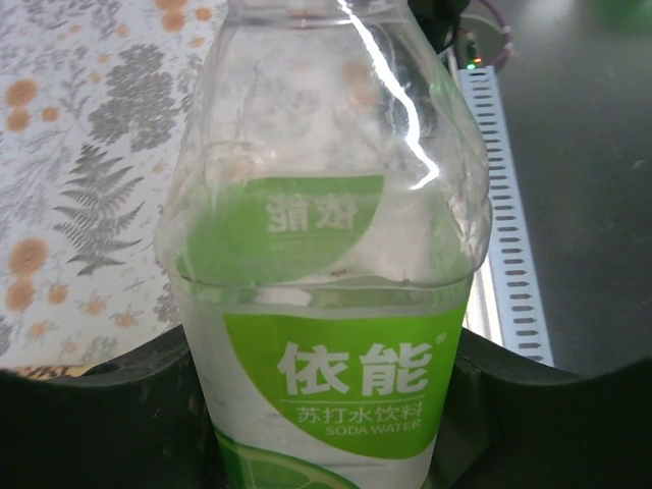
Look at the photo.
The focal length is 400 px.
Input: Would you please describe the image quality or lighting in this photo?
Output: The photo is slightly soft and hazy, with a bright reflection of light on the clear plastic.
Input: Which of the point at [572, 367] and the green label near [346, 433] is at the greater distance from the camera? Reply in plain English.
Output: For the point at [572, 367] versus the green label near [346, 433], the deeper object is the point at [572, 367].
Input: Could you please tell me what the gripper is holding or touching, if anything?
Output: The gripper appears to be holding a clear plastic bottle with a green and white label.
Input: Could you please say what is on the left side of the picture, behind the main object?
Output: It is a pale surface or covering printed with orange flowers and grey leaves.
Input: Tell me the distance from the viewpoint to the point at [418, 411]. Reply in plain English.
Output: The point at [418, 411] is at a depth of 8 cm.
